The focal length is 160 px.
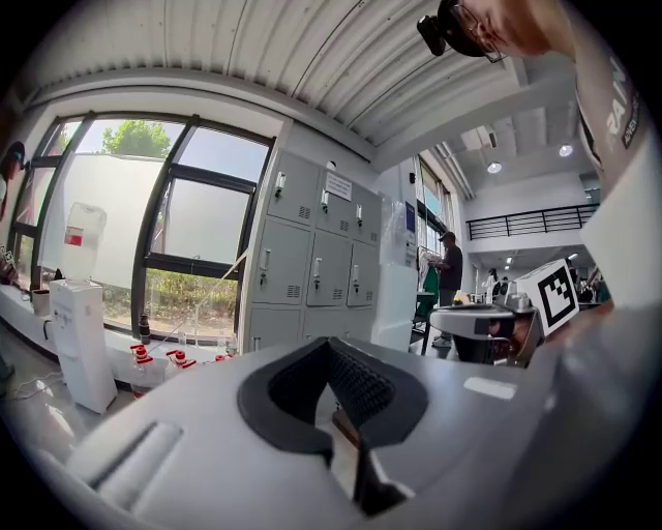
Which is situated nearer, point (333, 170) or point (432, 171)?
point (333, 170)

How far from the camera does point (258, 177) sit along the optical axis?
4.633ft

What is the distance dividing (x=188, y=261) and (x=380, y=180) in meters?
2.464

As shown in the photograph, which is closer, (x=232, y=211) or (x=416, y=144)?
(x=232, y=211)

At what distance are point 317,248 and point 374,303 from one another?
2.092 feet

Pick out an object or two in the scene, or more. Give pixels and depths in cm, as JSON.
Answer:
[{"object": "lockers", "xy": [317, 274], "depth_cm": 88.8}]

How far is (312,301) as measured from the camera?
0.875 m

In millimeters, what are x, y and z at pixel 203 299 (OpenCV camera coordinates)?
(-1058, 301, 1072)

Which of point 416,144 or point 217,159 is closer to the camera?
point 217,159

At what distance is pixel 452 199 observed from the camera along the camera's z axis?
5056 mm

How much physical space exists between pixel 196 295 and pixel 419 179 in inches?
191.16

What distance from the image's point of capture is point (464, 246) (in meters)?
4.891

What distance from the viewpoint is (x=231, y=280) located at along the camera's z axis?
1256 millimetres

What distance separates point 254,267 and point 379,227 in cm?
97.4

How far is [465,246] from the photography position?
4980mm

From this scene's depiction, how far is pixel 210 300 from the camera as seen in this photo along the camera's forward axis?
1169mm

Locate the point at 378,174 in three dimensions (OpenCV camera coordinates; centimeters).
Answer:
(69.2, -129.9, 204.1)

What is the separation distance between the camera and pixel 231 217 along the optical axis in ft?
4.279
